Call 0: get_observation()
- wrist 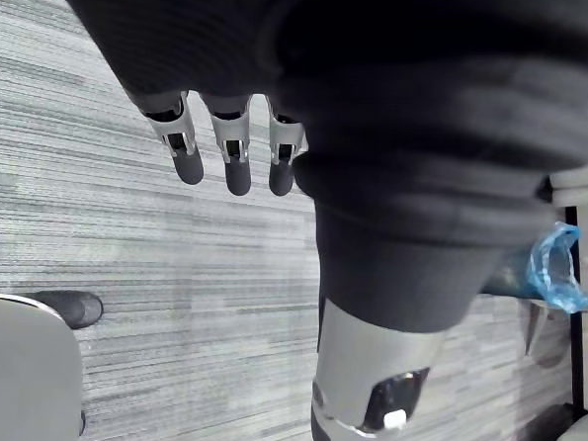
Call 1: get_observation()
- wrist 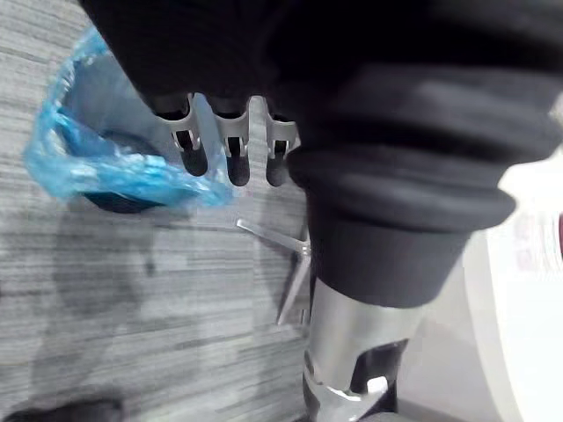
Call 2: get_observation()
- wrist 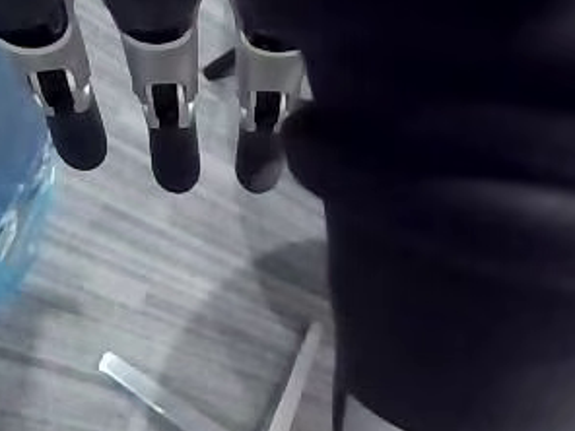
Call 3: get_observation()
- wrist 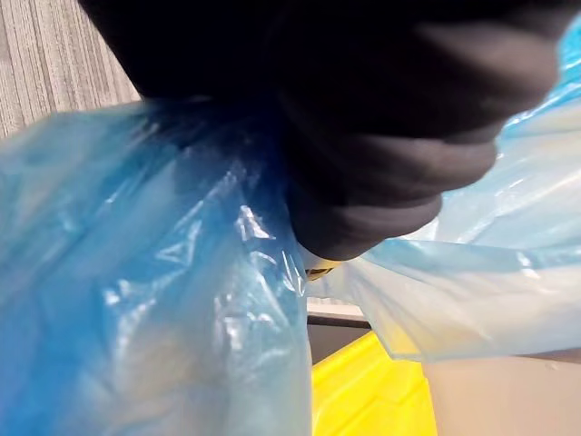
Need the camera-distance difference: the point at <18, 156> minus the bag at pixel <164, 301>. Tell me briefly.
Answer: Roughly 30 mm farther from the camera.
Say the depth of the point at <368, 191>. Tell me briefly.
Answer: 71 mm or so.
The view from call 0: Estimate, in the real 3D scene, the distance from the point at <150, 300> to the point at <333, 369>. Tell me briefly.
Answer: ~564 mm
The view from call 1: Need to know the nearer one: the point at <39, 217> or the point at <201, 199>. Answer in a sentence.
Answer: The nearer one is the point at <201, 199>.
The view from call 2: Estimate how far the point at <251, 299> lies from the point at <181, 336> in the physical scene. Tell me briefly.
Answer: About 111 mm apart.
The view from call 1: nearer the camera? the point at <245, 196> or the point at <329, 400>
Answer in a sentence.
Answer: The point at <329, 400> is closer.
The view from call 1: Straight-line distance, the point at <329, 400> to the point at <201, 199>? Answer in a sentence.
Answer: They're about 295 mm apart.
